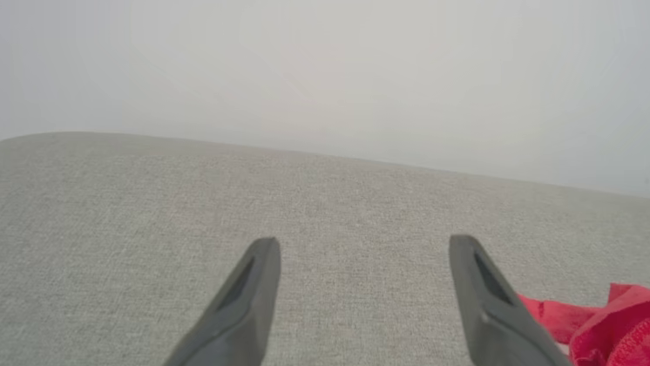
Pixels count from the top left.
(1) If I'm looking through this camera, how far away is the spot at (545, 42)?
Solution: roughly 56.9 centimetres
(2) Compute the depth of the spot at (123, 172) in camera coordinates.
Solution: roughly 38.4 centimetres
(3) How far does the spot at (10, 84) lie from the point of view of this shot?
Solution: roughly 61.6 centimetres
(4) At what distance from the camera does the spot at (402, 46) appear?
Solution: roughly 57.2 centimetres
